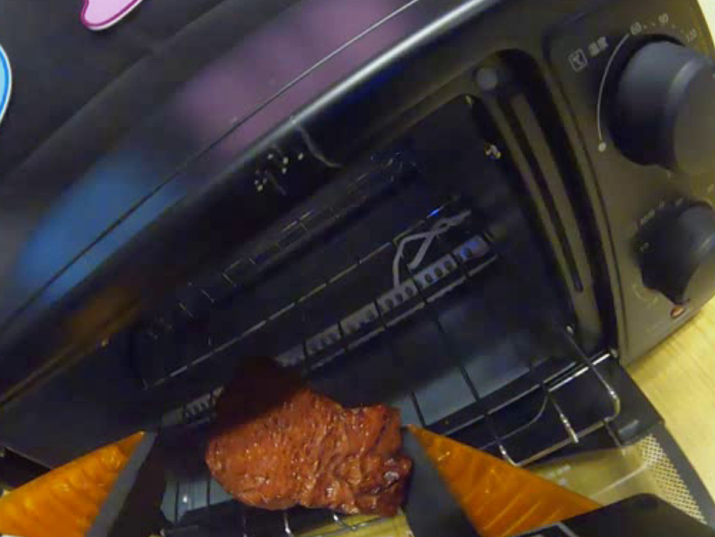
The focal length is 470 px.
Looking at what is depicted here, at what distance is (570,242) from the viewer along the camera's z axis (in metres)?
0.122

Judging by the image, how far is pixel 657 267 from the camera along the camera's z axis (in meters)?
0.124

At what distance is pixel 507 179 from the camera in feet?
0.376

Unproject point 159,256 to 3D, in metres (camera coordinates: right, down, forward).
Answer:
(-0.041, -0.003, 0.090)

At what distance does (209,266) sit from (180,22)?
604mm

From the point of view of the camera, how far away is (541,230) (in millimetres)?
123

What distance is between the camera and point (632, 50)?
0.082 metres

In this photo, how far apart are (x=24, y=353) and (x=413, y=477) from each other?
0.117 m

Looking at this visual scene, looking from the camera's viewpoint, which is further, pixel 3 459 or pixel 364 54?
pixel 3 459

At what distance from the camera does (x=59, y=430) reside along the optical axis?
175 millimetres

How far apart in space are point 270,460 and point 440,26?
14.8 centimetres

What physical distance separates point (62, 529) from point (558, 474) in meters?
0.178

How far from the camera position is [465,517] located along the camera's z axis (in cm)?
9.3

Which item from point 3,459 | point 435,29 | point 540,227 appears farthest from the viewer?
point 3,459

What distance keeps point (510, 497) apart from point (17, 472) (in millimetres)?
200

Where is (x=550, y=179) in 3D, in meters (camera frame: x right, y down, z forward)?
(0.048, -0.024, 0.106)

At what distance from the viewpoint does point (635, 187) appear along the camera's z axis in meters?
0.108

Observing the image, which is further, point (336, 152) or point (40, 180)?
point (40, 180)

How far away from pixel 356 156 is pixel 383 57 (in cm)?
2.2

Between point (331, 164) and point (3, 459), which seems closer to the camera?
point (331, 164)

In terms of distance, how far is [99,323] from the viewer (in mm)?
98

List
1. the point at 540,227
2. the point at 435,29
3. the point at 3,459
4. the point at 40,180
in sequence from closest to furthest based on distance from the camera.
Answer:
the point at 435,29, the point at 540,227, the point at 3,459, the point at 40,180

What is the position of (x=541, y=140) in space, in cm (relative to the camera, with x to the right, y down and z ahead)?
(4.4, -3.3, 9.9)
